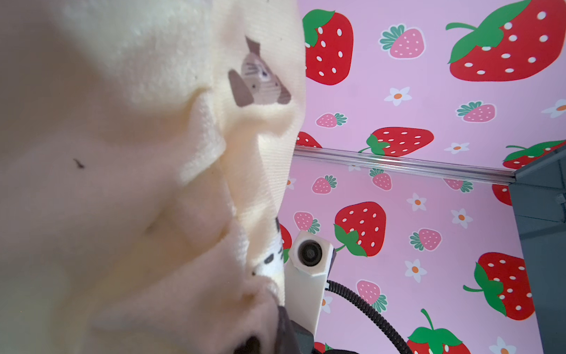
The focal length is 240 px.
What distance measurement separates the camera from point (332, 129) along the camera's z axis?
0.77 metres

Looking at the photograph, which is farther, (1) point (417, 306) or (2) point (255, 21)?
(1) point (417, 306)

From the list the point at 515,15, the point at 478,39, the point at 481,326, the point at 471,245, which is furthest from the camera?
the point at 471,245

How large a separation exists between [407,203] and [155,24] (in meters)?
0.87

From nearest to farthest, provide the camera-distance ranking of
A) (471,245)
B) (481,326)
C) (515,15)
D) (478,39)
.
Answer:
(515,15) < (478,39) < (481,326) < (471,245)

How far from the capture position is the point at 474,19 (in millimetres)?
437

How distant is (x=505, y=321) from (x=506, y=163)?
0.43 metres

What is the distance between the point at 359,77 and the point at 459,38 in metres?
0.19

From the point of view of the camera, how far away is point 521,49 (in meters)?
0.47

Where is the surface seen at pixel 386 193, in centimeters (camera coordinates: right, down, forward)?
(35.0, 5.5, 81.9)

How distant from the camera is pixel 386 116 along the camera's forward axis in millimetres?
678

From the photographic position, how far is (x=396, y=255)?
2.444ft

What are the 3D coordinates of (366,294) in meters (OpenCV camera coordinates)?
(0.246, 0.328, 0.708)

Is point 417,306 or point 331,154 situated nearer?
point 417,306

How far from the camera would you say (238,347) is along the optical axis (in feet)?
0.23

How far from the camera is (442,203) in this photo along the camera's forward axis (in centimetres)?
79.6

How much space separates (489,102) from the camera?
0.58 meters

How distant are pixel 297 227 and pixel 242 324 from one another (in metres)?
0.73

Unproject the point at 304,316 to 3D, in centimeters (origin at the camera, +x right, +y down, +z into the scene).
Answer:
(1.5, 9.2, 16.6)

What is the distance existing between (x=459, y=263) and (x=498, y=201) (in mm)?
244

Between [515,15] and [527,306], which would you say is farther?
[527,306]

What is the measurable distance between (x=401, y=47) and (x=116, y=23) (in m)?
0.57

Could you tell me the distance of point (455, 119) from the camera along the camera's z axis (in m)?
0.64
